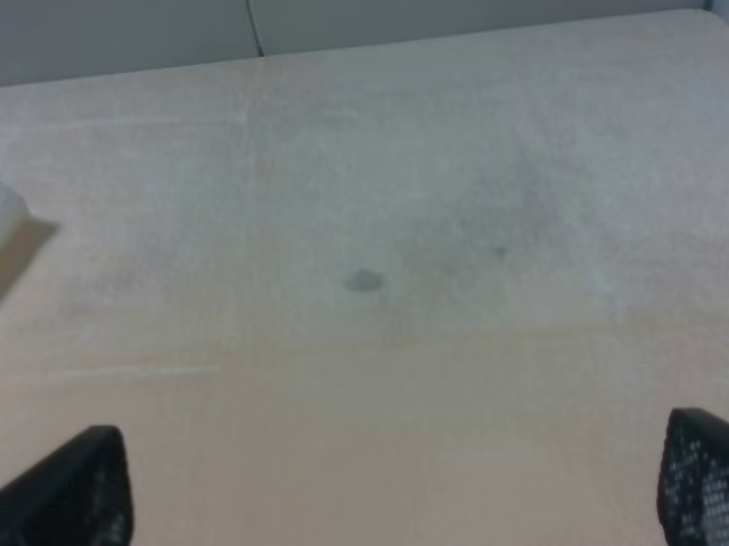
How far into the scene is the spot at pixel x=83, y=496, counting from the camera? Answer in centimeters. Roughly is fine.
10 centimeters
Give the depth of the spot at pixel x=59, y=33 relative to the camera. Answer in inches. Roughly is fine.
27 inches
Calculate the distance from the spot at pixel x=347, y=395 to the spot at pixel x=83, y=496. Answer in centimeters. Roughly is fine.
32 centimeters
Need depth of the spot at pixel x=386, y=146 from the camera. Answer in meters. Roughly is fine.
0.58 meters
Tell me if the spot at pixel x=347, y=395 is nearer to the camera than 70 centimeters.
yes
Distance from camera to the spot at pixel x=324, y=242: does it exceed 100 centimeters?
no
